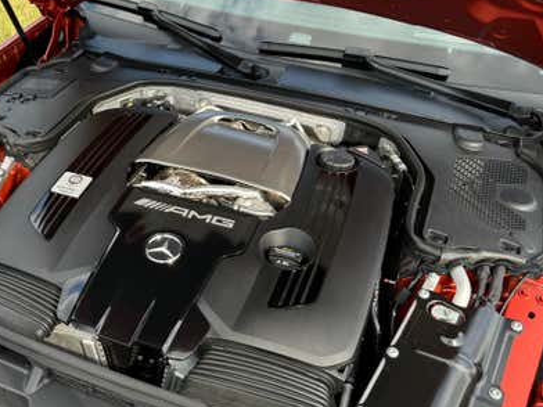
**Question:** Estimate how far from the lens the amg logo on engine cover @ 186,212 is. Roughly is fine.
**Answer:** Depth: 6 feet.

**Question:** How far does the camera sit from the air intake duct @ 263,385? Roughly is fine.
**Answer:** About 5 feet.

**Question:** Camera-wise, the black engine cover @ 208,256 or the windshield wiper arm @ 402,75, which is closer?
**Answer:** The closer one is the black engine cover.

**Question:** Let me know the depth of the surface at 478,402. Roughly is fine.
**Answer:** 5 feet, roughly.

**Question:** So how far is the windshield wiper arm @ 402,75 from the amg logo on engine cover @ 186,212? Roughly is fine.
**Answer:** Roughly 2 feet.

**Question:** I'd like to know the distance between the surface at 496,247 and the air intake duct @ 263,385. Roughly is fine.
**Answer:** About 2 feet.

